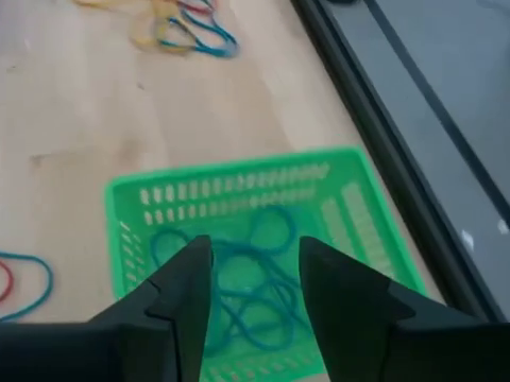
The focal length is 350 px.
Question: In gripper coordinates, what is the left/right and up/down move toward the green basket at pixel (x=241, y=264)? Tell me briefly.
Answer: Move 0.1 cm to the right and 6.7 cm down.

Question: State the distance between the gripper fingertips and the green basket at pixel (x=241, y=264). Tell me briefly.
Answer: I estimate 11.9 cm.

